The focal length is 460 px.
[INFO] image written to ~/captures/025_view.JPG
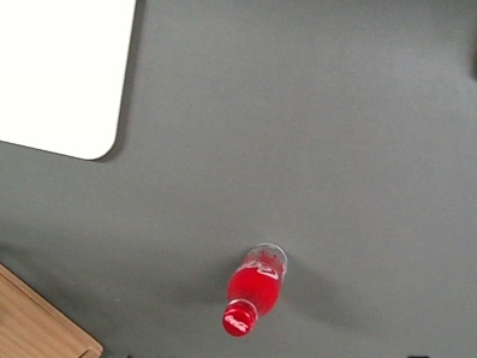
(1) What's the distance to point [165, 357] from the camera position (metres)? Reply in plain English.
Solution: About 0.620 meters from the camera.
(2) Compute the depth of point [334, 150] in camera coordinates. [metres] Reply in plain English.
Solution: Estimated at 0.553 meters.
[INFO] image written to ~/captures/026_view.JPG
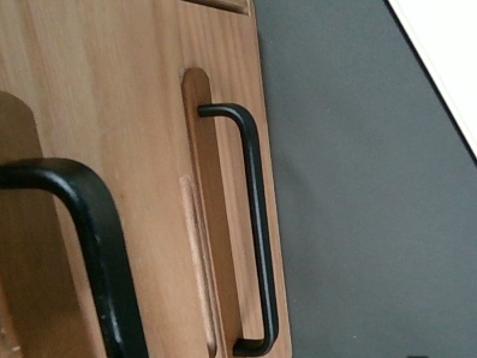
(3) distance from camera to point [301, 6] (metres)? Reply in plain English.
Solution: About 0.373 meters from the camera.
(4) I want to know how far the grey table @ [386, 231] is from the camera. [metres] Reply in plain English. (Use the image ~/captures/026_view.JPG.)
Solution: 0.392 meters from the camera.
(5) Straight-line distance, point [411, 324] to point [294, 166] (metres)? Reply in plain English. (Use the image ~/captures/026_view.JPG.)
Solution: Looks like 0.182 meters.
